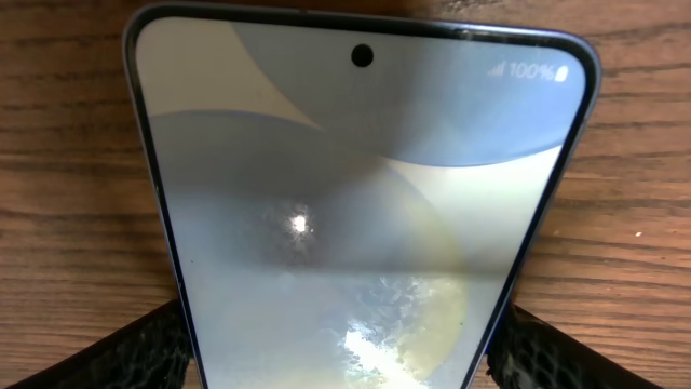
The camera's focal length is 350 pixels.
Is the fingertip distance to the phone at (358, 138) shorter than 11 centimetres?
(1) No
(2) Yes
2

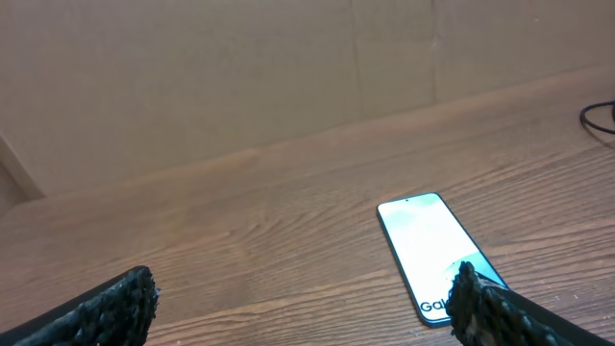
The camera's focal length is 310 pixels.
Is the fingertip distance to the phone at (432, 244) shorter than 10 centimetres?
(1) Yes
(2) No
2

